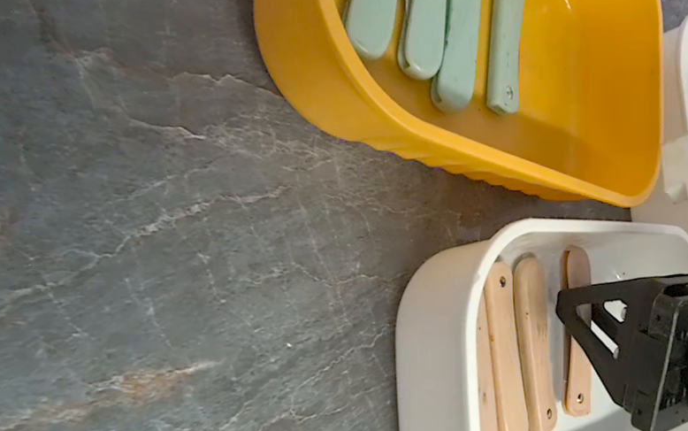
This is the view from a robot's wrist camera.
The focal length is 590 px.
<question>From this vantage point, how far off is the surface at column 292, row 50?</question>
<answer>Its depth is about 240 mm.</answer>
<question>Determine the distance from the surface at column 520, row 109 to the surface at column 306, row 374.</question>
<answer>Looks like 197 mm.</answer>
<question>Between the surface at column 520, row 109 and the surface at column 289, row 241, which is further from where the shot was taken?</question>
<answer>It would be the surface at column 520, row 109.</answer>
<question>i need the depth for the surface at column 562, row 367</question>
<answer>354 mm.</answer>
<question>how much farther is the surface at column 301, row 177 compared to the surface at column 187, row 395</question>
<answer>It's 36 mm farther away.</answer>
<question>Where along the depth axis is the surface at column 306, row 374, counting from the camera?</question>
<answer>Approximately 266 mm.</answer>
